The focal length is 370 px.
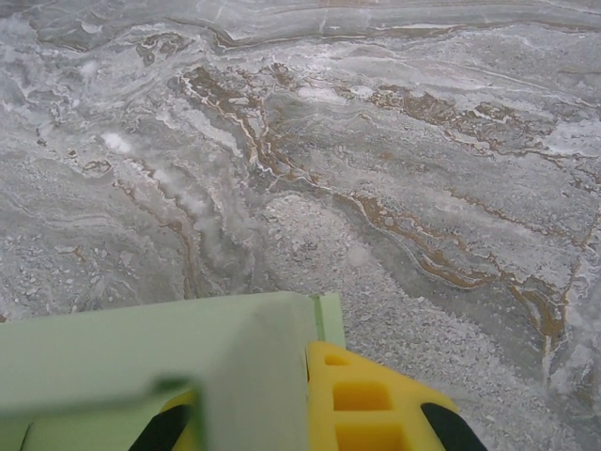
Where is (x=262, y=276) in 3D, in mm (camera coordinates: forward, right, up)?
(203, -22, -28)

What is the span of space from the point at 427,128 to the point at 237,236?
0.145m

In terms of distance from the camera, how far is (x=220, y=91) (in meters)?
0.291

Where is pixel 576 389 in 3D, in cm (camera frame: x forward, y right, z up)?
(15.8, 12.0, -7.1)

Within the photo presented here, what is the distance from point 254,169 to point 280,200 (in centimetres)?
3.2

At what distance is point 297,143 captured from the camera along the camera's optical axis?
0.828 ft

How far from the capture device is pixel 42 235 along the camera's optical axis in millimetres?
236

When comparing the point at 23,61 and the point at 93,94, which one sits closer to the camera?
the point at 93,94

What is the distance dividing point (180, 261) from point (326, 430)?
175mm

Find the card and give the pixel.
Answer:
[141,357]

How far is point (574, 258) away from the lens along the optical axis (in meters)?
0.188

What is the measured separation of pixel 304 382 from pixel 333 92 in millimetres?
243

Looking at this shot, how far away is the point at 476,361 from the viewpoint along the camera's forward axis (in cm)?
16.9

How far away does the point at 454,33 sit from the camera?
0.296 m

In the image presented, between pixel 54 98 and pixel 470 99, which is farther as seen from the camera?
pixel 54 98

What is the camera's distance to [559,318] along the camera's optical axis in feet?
0.571

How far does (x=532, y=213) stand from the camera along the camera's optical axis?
0.670ft

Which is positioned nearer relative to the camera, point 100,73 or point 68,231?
point 68,231
